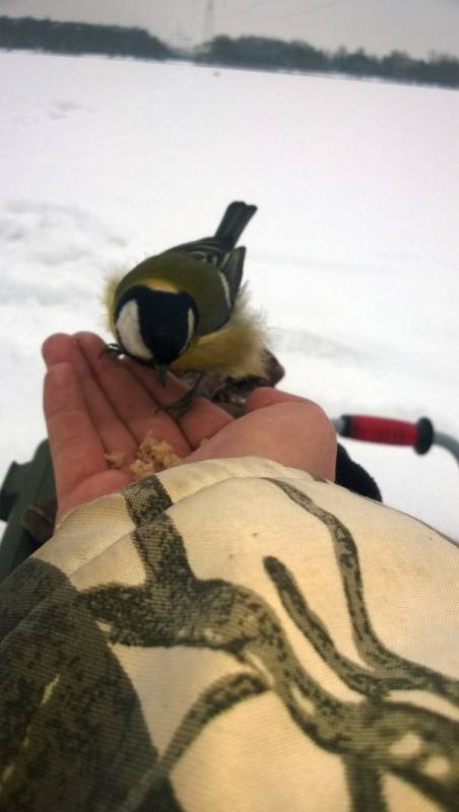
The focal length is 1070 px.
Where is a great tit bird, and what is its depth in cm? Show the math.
Pixel: (190, 307)
Edge pixels: (141, 363), (255, 207)
Span in pixels = √((255 − 141)² + (363 − 207)²) = 193 px
Actual span ≈ 7.5 cm
Distance = focal length × actual span ÷ span in pixels = 1070 × 7.5 ÷ 193 = 41.6 cm
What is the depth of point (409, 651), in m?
0.209
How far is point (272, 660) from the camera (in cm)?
20.1
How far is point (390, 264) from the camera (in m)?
0.537
